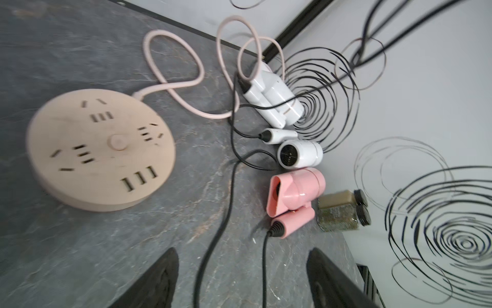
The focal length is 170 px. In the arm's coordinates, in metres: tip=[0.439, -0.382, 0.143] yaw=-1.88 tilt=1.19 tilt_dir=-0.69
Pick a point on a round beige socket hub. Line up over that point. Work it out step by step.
Round beige socket hub: at (101, 149)
Going straight down, the gripper lands at: (157, 262)
Offset right in the picture: about -0.079 m
Offset up in the picture: about 0.078 m
Picture right, in the arm's axes = (cos(yaw), sin(yaw)) = (cos(-1.88), sin(-1.88)) = (-0.304, -0.953)
Picture up, in the arm's axes = (-sin(yaw), cos(yaw)) = (0.953, -0.304)
Move = offset right * picture right + offset up * picture up = -0.079 * (-0.304, -0.953) + 0.078 * (0.953, -0.304) = (0.098, 0.052) m
New position = tip + move = (0.439, -0.382) + (0.098, 0.052) = (0.537, -0.330) m
Length of the move = sqrt(0.098^2 + 0.052^2) = 0.111 m
Lined up before moving (within 0.02 m)? 0.111 >= 0.02, so no
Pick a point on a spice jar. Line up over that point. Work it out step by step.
Spice jar: at (342, 208)
Going straight down, the gripper lands at: (157, 262)
Offset right in the picture: about 0.376 m
Offset up in the picture: about 0.112 m
Picture right, in the arm's axes = (cos(yaw), sin(yaw)) = (cos(-1.88), sin(-1.88)) = (-0.304, -0.953)
Picture up, in the arm's axes = (-sin(yaw), cos(yaw)) = (0.953, -0.304)
Move = offset right * picture right + offset up * picture up = 0.376 * (-0.304, -0.953) + 0.112 * (0.953, -0.304) = (-0.008, -0.392) m
New position = tip + move = (0.439, -0.382) + (-0.008, -0.392) = (0.431, -0.774) m
Length of the move = sqrt((-0.008)^2 + (-0.392)^2) = 0.392 m
Lined up before moving (within 0.02 m)? 0.392 >= 0.02, so no
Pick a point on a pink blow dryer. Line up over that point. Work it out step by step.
Pink blow dryer: at (298, 186)
Going straight down, the gripper lands at: (157, 262)
Offset right in the picture: about 0.192 m
Offset up in the picture: about 0.112 m
Picture right, in the arm's axes = (cos(yaw), sin(yaw)) = (cos(-1.88), sin(-1.88)) = (-0.304, -0.953)
Picture up, in the arm's axes = (-sin(yaw), cos(yaw)) = (0.953, -0.304)
Move = offset right * picture right + offset up * picture up = 0.192 * (-0.304, -0.953) + 0.112 * (0.953, -0.304) = (0.048, -0.217) m
New position = tip + move = (0.439, -0.382) + (0.048, -0.217) = (0.487, -0.599) m
Length of the move = sqrt(0.048^2 + (-0.217)^2) = 0.222 m
Lined up before moving (within 0.02 m)? 0.222 >= 0.02, so no
